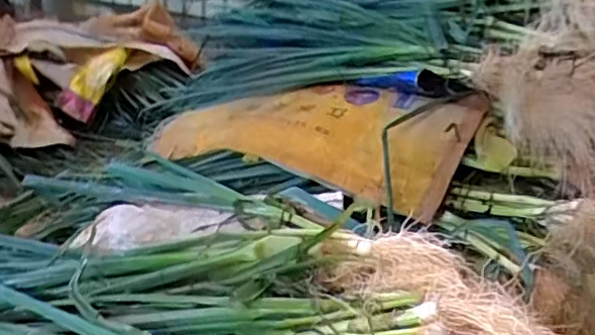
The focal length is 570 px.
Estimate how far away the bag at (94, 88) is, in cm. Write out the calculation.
Edge pixels: (120, 46), (73, 118)
Real size ≈ 23.1 cm
Size in pixels = sqrt((120 - 73)^2 + (118 - 46)^2) = 86 px
Depth = focal length * real size / size in pixels = 570 * 23.1 / 86 = 153.1 cm
